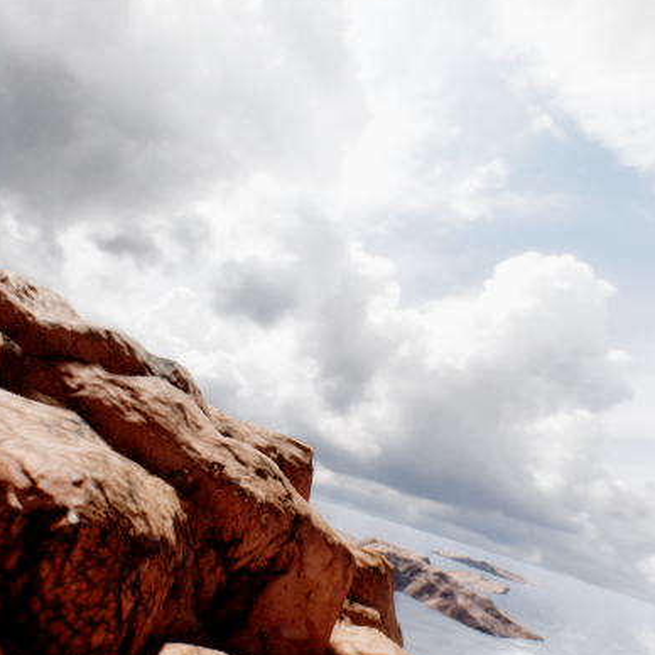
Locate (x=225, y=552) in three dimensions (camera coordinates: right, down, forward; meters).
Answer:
(-5.67, 12.46, 28.53)

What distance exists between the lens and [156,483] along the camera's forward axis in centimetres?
2633

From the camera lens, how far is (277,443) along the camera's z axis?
147ft

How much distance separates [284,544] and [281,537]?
1441 millimetres

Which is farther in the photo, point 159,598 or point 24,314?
point 24,314

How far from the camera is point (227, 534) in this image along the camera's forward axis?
28.6m

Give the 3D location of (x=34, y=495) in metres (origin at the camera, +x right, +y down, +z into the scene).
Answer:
(-9.39, 5.43, 15.92)

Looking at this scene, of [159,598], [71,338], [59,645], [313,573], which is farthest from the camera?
[313,573]

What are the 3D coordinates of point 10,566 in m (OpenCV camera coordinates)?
(-9.35, 7.10, 14.48)

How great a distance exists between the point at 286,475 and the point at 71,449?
975 inches

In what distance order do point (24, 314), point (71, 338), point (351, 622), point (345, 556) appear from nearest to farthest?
1. point (24, 314)
2. point (71, 338)
3. point (345, 556)
4. point (351, 622)

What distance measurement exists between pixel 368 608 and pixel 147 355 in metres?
33.8

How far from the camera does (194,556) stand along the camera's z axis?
1038 inches

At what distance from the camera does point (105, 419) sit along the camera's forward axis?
28029 mm

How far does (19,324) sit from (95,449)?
441 inches

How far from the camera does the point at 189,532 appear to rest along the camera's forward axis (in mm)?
26581

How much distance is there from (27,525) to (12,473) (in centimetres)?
183

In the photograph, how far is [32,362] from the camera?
27.7 metres

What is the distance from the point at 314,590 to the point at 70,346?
21.8m

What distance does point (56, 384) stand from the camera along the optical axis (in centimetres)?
2767

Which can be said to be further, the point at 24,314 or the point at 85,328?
the point at 85,328

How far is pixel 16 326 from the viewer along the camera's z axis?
91.0 feet

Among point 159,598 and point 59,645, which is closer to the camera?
point 59,645
